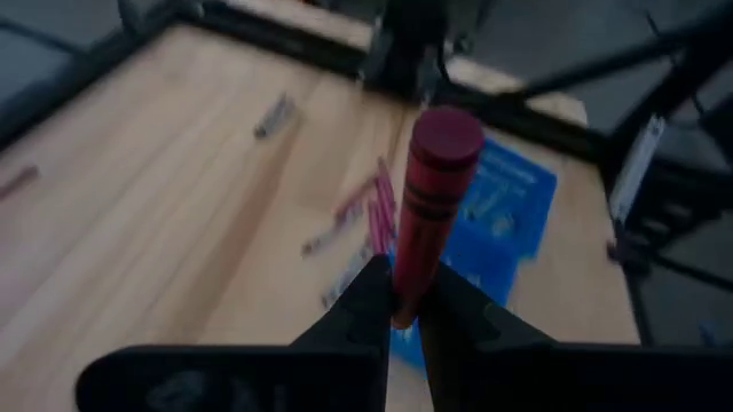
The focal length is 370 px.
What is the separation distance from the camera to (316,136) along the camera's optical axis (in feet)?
1.641

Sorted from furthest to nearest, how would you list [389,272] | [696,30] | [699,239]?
[699,239], [696,30], [389,272]

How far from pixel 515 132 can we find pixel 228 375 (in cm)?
63.4

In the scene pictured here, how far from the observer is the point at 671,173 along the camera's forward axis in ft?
1.969

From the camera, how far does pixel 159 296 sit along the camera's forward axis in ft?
1.089

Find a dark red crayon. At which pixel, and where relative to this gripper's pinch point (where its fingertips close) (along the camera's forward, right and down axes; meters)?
(430, 196), offset (-0.056, -0.001, -0.021)

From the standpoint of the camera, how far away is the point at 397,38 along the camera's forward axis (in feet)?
1.782

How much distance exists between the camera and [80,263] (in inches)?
13.15

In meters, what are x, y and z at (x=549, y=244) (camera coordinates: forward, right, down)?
(0.475, 0.232, 0.045)

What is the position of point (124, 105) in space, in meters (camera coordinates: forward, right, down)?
(0.459, -0.306, -0.129)

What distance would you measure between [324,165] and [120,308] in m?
0.262

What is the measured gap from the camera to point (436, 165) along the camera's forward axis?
49mm

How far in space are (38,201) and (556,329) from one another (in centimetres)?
54.8

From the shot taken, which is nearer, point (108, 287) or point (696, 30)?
point (108, 287)

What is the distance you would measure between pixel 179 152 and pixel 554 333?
47.0 centimetres

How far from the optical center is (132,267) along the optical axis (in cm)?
34.2

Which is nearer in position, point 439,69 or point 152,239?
point 152,239

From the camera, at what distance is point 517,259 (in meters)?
0.375
